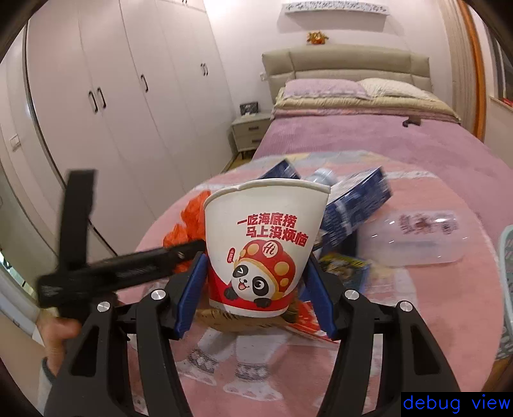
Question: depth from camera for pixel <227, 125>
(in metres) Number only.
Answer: 2.044

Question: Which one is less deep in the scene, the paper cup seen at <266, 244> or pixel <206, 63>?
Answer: paper cup seen at <266, 244>

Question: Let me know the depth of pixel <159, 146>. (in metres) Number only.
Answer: 1.126

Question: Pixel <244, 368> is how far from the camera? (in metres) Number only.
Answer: 0.140

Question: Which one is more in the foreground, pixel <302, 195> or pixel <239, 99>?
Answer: pixel <302, 195>

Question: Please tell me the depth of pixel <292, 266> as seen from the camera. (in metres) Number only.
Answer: 0.097

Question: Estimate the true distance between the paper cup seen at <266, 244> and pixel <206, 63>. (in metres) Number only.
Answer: 2.137

